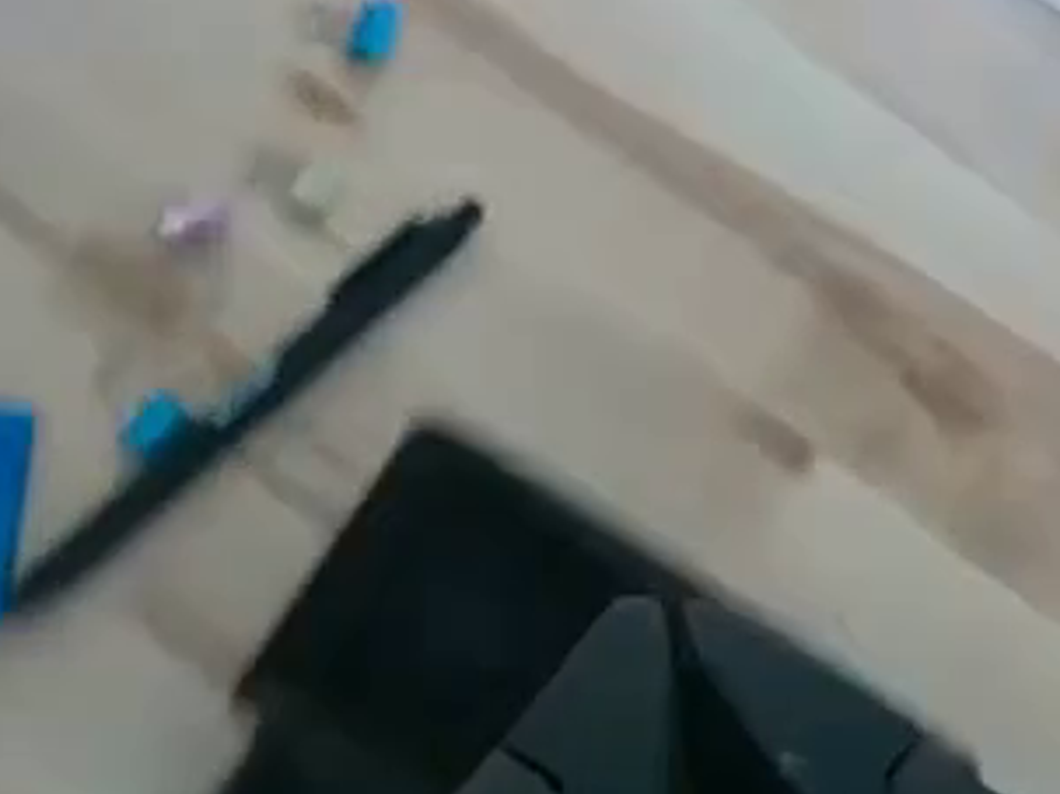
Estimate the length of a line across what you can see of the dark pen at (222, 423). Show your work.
True size ≈ 14.0 cm
Edge pixels: (20, 607), (469, 201)
Size in the image = √((469 - 20)² + (607 - 201)²) = 605 px
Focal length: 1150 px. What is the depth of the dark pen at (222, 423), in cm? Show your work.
Depth = focal length × true size / size in the image = 1150 × 14.0 / 605 = 26.6 cm
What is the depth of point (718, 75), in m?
0.302
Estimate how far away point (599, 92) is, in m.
0.297
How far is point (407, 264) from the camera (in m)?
0.276
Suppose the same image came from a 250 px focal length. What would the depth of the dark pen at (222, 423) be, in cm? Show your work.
Depth = focal length × true size / size in the image = 250 × 14.0 / 605 = 5.8 cm
